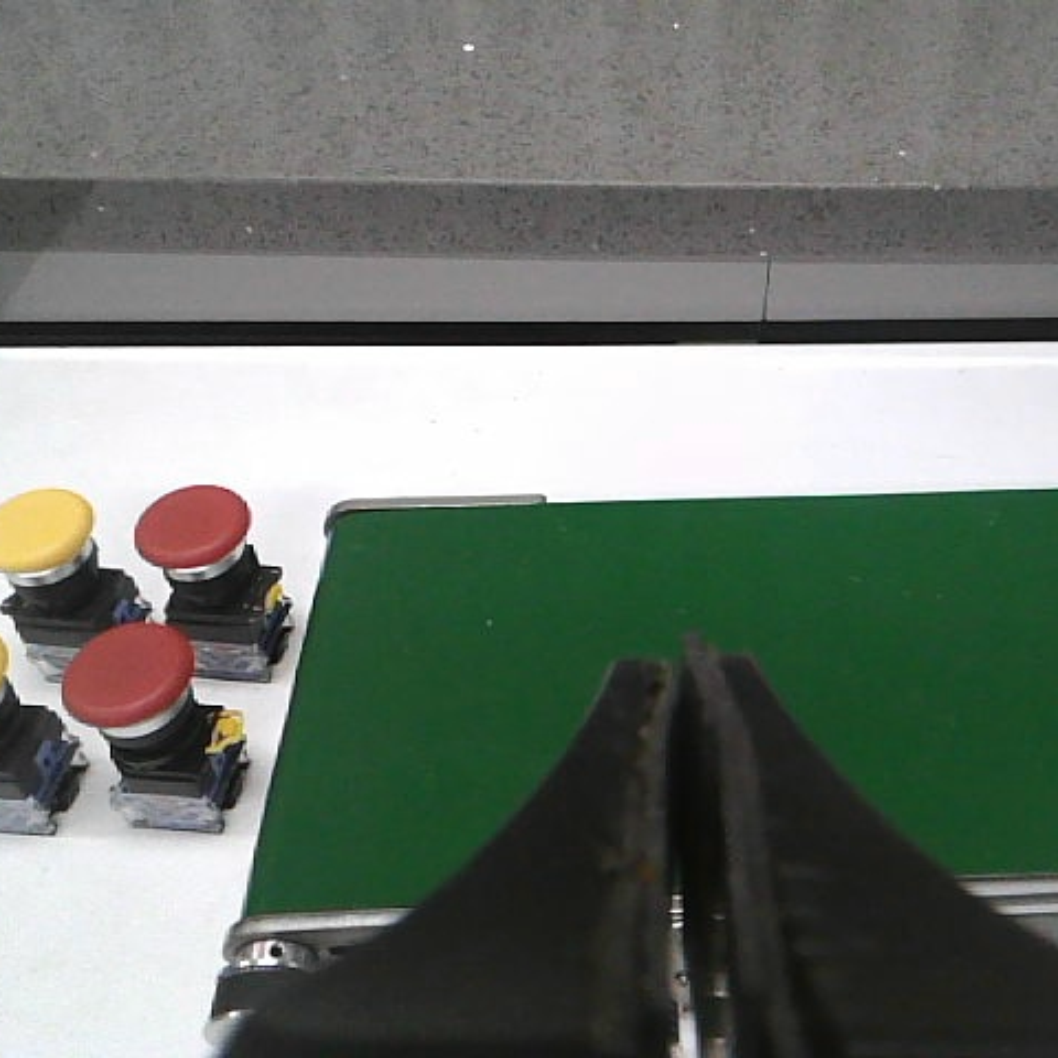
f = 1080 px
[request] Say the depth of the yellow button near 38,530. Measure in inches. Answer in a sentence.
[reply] From the lens, the yellow button near 38,530 is about 14.7 inches away.
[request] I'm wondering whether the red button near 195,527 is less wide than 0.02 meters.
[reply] no
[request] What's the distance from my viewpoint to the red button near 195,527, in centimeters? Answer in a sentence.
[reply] Relative to the camera, the red button near 195,527 sits at a depth of 37.7 centimeters.
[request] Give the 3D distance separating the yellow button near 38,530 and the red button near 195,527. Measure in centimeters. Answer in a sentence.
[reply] In the real scene, the yellow button near 38,530 and the red button near 195,527 are separated by 5.2 centimeters, point to point.
